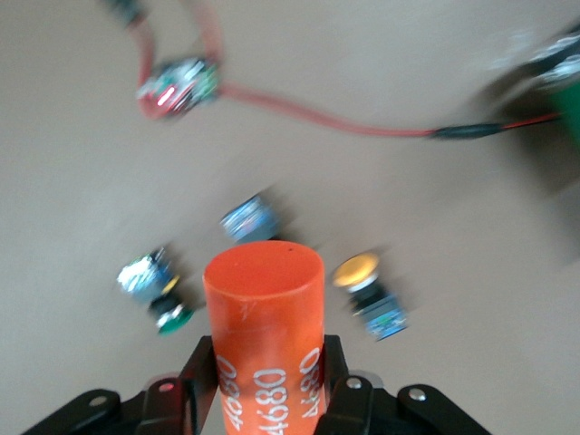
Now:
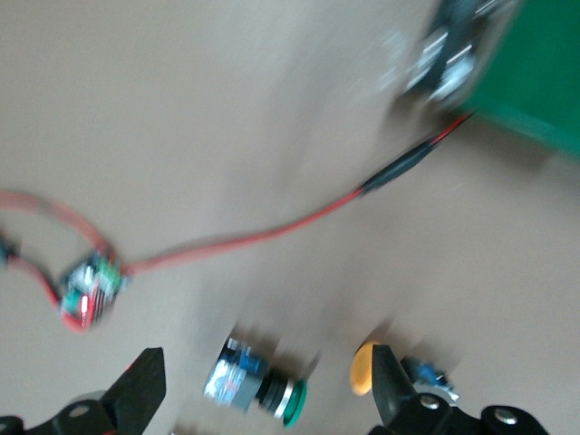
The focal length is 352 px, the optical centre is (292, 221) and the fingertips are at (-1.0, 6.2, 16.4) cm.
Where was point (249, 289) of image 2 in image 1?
[301, 162]
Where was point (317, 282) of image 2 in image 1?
[354, 186]
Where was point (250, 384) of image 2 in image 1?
[261, 234]
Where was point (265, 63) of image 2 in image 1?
out of view
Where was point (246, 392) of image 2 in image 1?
[254, 238]
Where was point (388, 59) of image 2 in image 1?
[508, 49]
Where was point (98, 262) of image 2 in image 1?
[209, 65]
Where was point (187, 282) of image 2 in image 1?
[257, 128]
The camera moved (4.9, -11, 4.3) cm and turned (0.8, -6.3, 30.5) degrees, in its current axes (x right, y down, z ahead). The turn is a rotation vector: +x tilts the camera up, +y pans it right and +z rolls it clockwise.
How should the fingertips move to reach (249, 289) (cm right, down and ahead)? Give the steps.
In image 1: (301, 162)
Lens distortion: small
Without the rotation = (301, 162) rotated by (-0.8, 6.3, -30.5) degrees = (308, 160)
Parallax in y = 160 - 289 = -129 px
Pixels from centre = 160 - 221 = -61 px
Depth = (focal length * move down - pixels from centre * move ahead) / parallax = (352 * (-11) - (-61) * 4.3) / (-129) = (-3872 - (-262.3)) / (-129) = -3609.7 / (-129) = 28.0 cm
Right of the camera = (x - centre x) * depth / focal length = (249 - 292) * 28.0 / 352 = -3.4 cm
Down from the camera = (y - centre y) * depth / focal length = (289 - 221) * 28.0 / 352 = 5.4 cm
From the fingertips = (right, down, depth) - fingertips = (-3.4, 5.4, 28.0) - (-1.0, 6.2, 16.4) = (-2.4, -0.8, 11.6) cm
Is that point where the fingertips would close? no
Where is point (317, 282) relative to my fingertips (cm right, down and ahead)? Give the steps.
In image 1: (354, 186)
Lens distortion: small
Without the rotation = (354, 186) rotated by (-0.8, 6.3, -30.5) degrees = (367, 153)
Parallax in y = 153 - 282 = -129 px
Pixels from centre = 153 - 221 = -68 px
Depth = (focal length * move down - pixels from centre * move ahead) / parallax = (352 * (-11) - (-68) * 4.3) / (-129) = (-3872 - (-292.4)) / (-129) = -3579.6 / (-129) = 27.7 cm
Right of the camera = (x - centre x) * depth / focal length = (317 - 292) * 27.7 / 352 = 2.0 cm
Down from the camera = (y - centre y) * depth / focal length = (282 - 221) * 27.7 / 352 = 4.8 cm
From the fingertips = (right, down, depth) - fingertips = (2.0, 4.8, 27.7) - (-1.0, 6.2, 16.4) = (3.0, -1.4, 11.3) cm
Is that point where the fingertips would close? no
